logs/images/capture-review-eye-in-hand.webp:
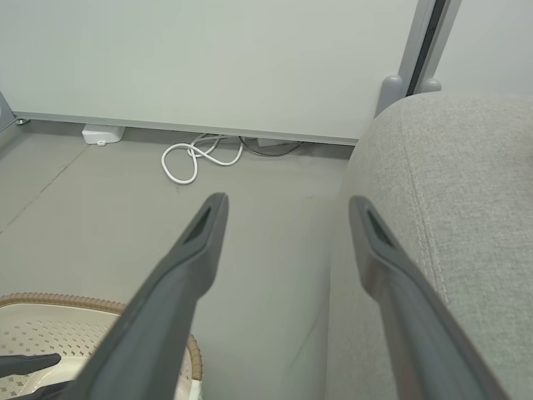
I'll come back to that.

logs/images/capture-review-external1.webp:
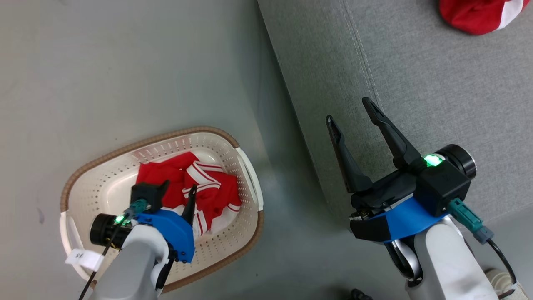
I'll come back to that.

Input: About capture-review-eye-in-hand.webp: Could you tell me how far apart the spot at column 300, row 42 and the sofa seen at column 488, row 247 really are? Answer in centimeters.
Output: Somewhere around 52.6 cm.
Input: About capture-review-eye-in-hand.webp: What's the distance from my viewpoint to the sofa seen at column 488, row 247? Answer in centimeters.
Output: 17.1 cm, roughly.
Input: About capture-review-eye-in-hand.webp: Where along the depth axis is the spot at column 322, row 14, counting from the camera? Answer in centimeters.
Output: Approximately 53.1 cm.
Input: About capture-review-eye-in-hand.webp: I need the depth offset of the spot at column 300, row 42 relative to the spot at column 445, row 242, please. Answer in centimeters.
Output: By about 38.8 cm.
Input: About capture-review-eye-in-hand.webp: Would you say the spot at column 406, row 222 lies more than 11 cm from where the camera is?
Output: Yes.
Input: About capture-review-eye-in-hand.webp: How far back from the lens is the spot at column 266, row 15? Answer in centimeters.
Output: Maybe 55.0 cm.
